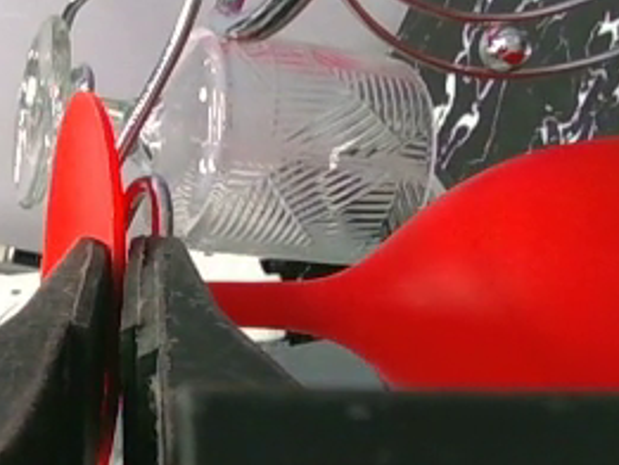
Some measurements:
<question>Taking depth into account, what's the distance between the point at (449,77) and the point at (155,136)?</question>
<answer>0.500 m</answer>
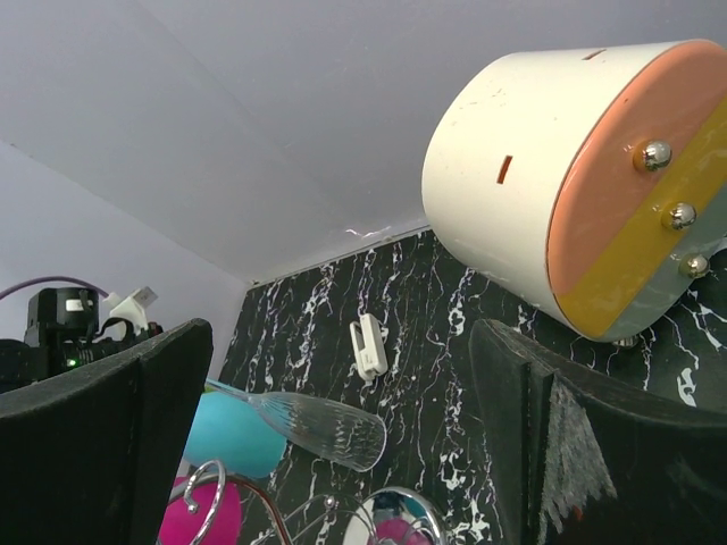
<question>Taking depth into account, what's the distance between the point at (273,148) and the point at (700,80)?</question>
<answer>0.545 m</answer>
